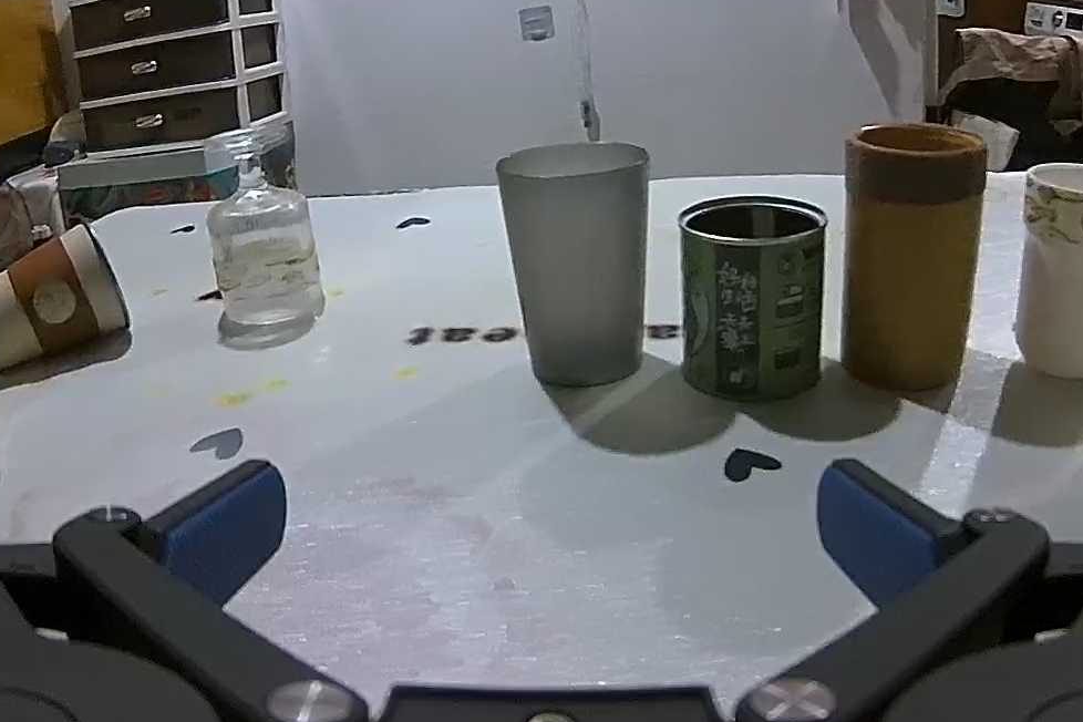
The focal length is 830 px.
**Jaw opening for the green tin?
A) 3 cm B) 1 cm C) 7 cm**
C)

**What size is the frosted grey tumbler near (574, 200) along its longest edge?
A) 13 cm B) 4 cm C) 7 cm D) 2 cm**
A)

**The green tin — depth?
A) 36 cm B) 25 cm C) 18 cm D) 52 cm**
A)

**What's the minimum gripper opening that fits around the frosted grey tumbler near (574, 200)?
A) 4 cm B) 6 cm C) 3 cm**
B)

